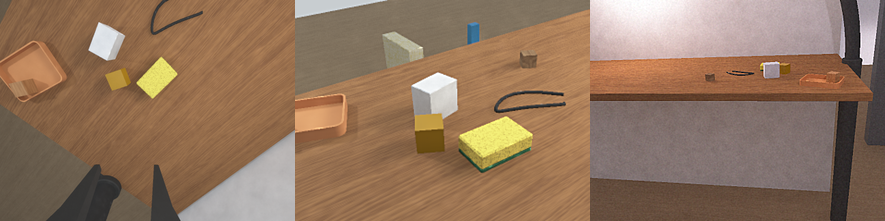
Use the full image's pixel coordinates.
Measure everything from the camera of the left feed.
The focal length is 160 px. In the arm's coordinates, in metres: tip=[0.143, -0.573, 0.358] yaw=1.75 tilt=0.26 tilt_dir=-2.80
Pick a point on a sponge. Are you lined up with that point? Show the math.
Sponge: pixel (156, 77)
Where the gripper would land: (157, 83)
Gap right in the picture ≈ 0.000 m
Gap up in the picture ≈ 0.014 m
Picture right, in the arm's axes = (cos(yaw), sin(yaw)) = (cos(1.75), sin(1.75)) = (-0.178, 0.984)
Picture up, in the arm's axes = (-sin(yaw), cos(yaw)) = (-0.984, -0.178)
Move = gap right × picture right + gap up × picture up = 0.000 × (-0.178, 0.984) + 0.014 × (-0.984, -0.178) = (-0.014, -0.002) m
New position = tip + move = (0.143, -0.573) + (-0.014, -0.002) = (0.129, -0.575) m
Length of the move = √((-0.014)² + (-0.002)²) = 0.014 m
Lined up (within 0.02 m)? 0.014 < 0.02, so yes
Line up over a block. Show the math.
Block: pixel (106, 42)
Where the gripper would land: (157, 83)
Gap right in the picture ≈ -0.101 m
Gap up in the picture ≈ 0.090 m
Picture right, in the arm's axes = (cos(yaw), sin(yaw)) = (cos(1.75), sin(1.75)) = (-0.178, 0.984)
Picture up, in the arm's axes = (-sin(yaw), cos(yaw)) = (-0.984, -0.178)
Move = gap right × picture right + gap up × picture up = -0.101 × (-0.178, 0.984) + 0.090 × (-0.984, -0.178) = (-0.071, -0.115) m
New position = tip + move = (0.143, -0.573) + (-0.071, -0.115) = (0.072, -0.688) m
Length of the move = √((-0.071)² + (-0.115)²) = 0.135 m
Already lined up (within 0.02 m)? 0.135 ≥ 0.02, so no
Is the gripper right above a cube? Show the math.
Cube: pixel (118, 79)
Where the gripper would land: (157, 83)
Gap right in the picture ≈ -0.089 m
Gap up in the picture ≈ 0.011 m
Picture right, in the arm's axes = (cos(yaw), sin(yaw)) = (cos(1.75), sin(1.75)) = (-0.178, 0.984)
Picture up, in the arm's axes = (-sin(yaw), cos(yaw)) = (-0.984, -0.178)
Move = gap right × picture right + gap up × picture up = -0.089 × (-0.178, 0.984) + 0.011 × (-0.984, -0.178) = (0.005, -0.090) m
New position = tip + move = (0.143, -0.573) + (0.005, -0.090) = (0.148, -0.663) m
Length of the move = √(0.005² + (-0.090)²) = 0.090 m
Lined up (within 0.02 m)? 0.090 ≥ 0.02, so no
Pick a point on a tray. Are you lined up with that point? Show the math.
Tray: pixel (31, 67)
Where the gripper would land: (157, 83)
Gap right in the picture ≈ -0.315 m
Gap up in the picture ≈ 0.032 m
Picture right, in the arm's axes = (cos(yaw), sin(yaw)) = (cos(1.75), sin(1.75)) = (-0.178, 0.984)
Picture up, in the arm's axes = (-sin(yaw), cos(yaw)) = (-0.984, -0.178)
Move = gap right × picture right + gap up × picture up = -0.315 × (-0.178, 0.984) + 0.032 × (-0.984, -0.178) = (0.025, -0.316) m
New position = tip + move = (0.143, -0.573) + (0.025, -0.316) = (0.168, -0.889) m
Length of the move = √(0.025² + (-0.316)²) = 0.317 m
Lined up (within 0.02 m)? 0.317 ≥ 0.02, so no
